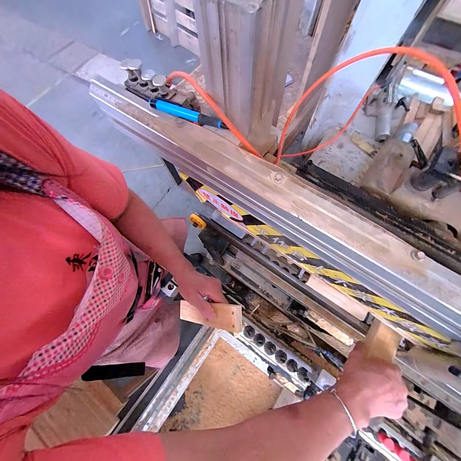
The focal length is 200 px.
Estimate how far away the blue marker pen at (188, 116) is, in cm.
26.8
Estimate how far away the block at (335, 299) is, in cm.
42.1
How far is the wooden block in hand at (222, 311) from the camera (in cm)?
38.8
